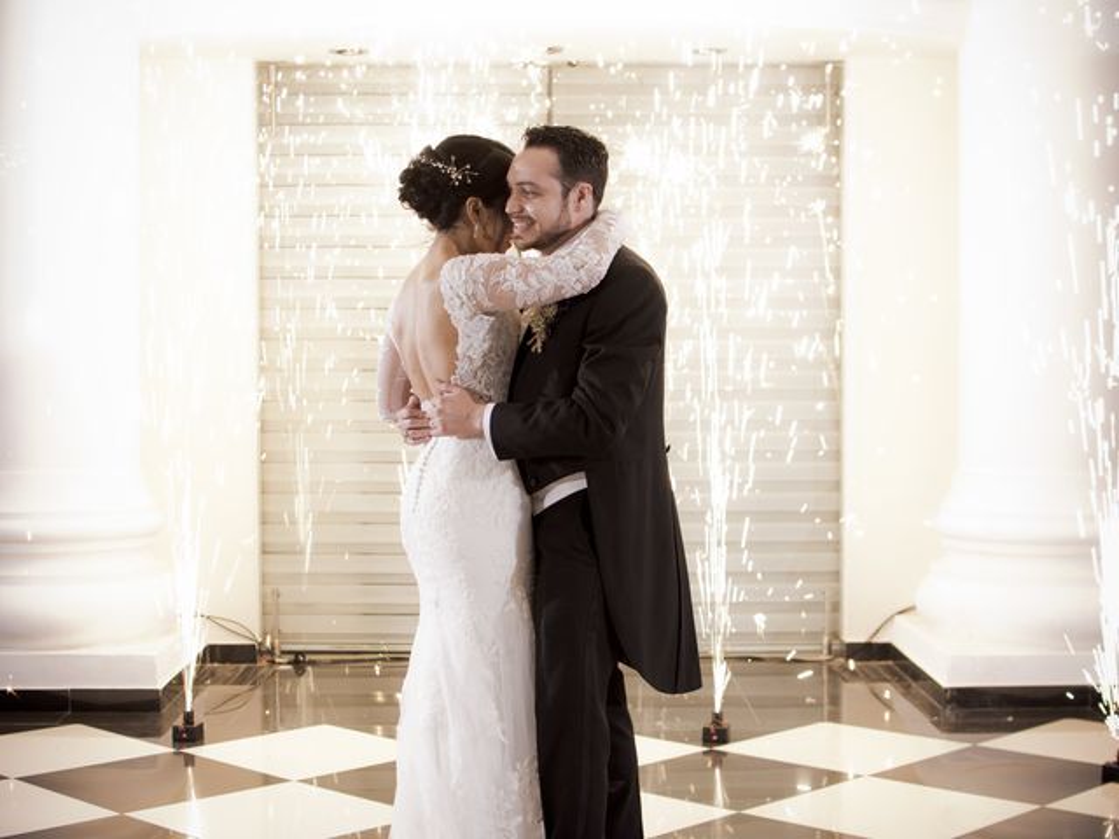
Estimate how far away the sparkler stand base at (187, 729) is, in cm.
408.6
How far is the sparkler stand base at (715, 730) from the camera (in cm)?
402.7
